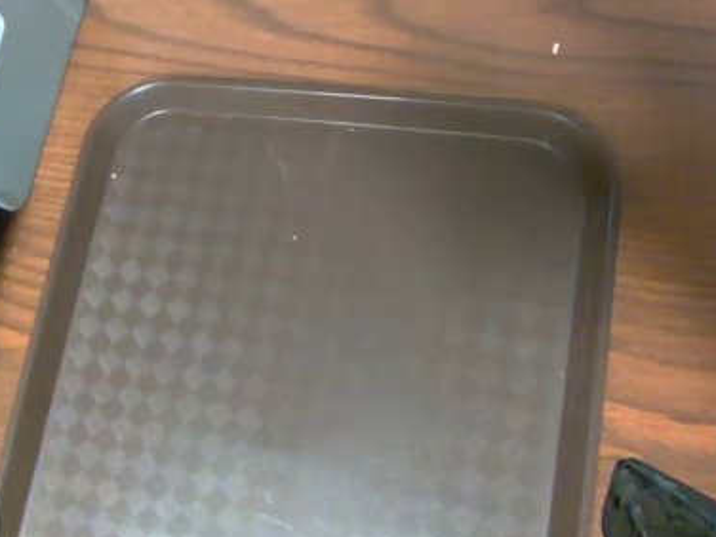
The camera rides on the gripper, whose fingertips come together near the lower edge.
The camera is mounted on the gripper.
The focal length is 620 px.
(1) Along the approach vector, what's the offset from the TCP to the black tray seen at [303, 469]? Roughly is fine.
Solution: 18 cm
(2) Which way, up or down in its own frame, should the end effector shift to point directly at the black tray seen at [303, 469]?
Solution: down
